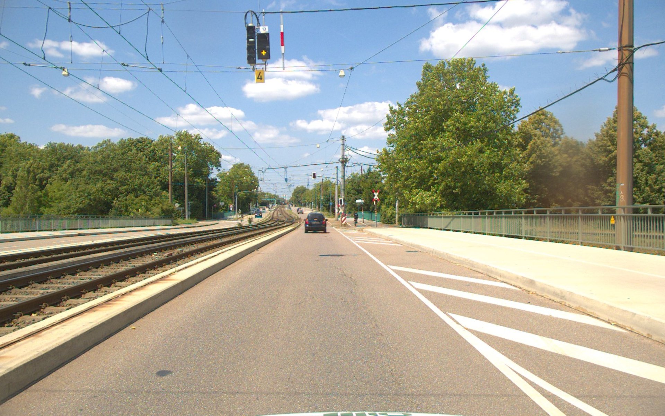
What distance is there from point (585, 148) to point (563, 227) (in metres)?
39.5

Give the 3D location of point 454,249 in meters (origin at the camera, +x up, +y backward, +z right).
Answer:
(-1.39, -18.38, 3.84)

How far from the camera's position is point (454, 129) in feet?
150

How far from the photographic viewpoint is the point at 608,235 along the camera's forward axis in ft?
55.2

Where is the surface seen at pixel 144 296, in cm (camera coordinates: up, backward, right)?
(-130, -834, -288)

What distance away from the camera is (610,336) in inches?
270

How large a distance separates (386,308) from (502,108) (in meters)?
44.5

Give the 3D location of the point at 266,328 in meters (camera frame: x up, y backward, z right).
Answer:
(-1.49, -7.04, -0.89)

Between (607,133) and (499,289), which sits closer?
(499,289)

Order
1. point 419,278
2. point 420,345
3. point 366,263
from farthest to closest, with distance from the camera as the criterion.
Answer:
point 366,263
point 419,278
point 420,345

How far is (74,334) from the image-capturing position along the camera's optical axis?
19.0 feet

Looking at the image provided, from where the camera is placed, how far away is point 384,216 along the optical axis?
3018 inches

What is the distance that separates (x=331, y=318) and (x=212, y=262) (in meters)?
6.50

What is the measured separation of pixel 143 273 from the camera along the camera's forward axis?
11695 mm

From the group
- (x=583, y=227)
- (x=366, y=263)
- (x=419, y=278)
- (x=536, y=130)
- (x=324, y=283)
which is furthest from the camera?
(x=536, y=130)

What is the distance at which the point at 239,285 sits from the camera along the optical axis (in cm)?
1112

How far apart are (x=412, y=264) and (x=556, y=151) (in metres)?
48.4

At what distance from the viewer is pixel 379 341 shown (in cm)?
647

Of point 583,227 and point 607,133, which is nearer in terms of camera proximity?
point 583,227

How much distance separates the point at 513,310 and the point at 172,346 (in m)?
5.02

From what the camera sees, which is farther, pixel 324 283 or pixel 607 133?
pixel 607 133

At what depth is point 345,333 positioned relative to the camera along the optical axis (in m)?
6.89

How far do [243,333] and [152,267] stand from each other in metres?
6.76
